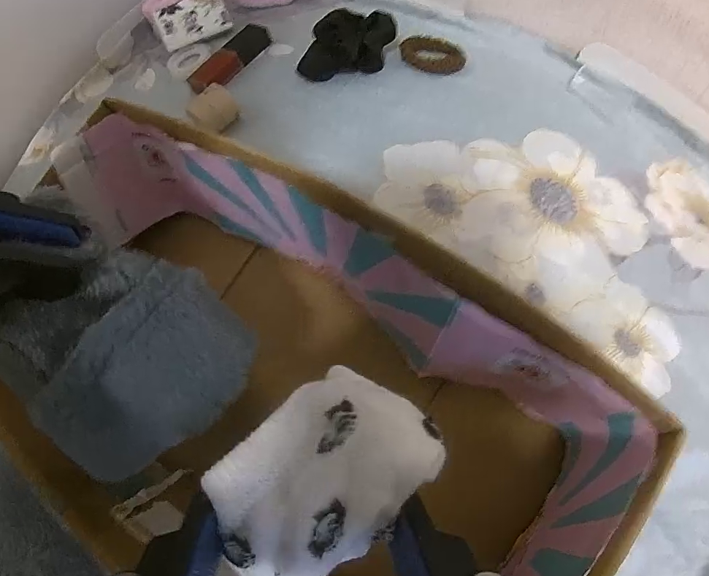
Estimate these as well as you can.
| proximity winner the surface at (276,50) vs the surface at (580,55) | The surface at (580,55). |
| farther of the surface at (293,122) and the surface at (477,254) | The surface at (293,122). |
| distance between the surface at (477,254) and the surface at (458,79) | 15 cm. |
